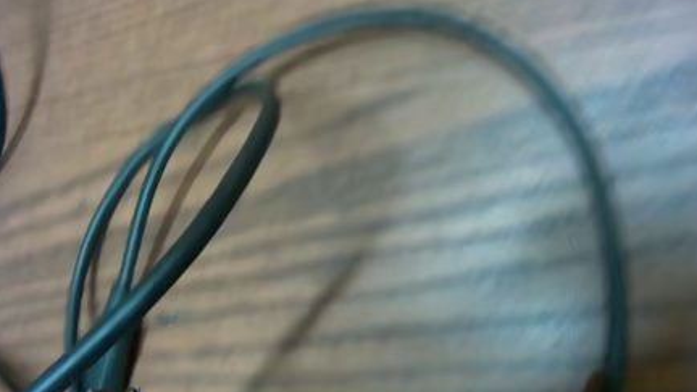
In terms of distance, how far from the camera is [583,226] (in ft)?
0.358

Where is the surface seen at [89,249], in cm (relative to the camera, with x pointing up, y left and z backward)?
(-1.8, 8.5, -17.1)

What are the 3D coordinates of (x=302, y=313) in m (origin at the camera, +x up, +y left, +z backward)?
(-0.031, 0.012, -0.136)

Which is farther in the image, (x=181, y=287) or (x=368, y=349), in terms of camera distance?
(x=181, y=287)

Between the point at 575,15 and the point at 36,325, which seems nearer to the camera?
the point at 575,15

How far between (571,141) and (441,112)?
0.030 metres

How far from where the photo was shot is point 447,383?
0.384 feet

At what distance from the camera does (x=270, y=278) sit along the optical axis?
141 mm

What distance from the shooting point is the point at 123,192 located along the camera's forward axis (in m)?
0.170

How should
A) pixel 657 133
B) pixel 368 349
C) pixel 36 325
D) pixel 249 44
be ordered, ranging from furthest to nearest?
pixel 36 325 > pixel 249 44 > pixel 368 349 > pixel 657 133

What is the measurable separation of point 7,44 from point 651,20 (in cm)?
22.0

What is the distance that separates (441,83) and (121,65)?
4.38 inches

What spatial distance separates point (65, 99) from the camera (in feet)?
0.618

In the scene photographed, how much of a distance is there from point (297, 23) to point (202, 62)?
0.111 feet

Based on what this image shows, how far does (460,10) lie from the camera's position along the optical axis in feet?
0.418

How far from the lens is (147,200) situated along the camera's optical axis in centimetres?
16.0

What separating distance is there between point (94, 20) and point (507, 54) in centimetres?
14.4

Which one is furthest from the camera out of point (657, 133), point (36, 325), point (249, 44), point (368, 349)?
point (36, 325)

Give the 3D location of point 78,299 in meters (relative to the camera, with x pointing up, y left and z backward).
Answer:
(-0.034, 0.089, -0.172)

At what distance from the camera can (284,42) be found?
14.9 cm

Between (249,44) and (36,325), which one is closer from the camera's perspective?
(249,44)

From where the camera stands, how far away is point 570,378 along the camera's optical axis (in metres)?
0.106

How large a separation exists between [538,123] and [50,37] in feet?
0.578
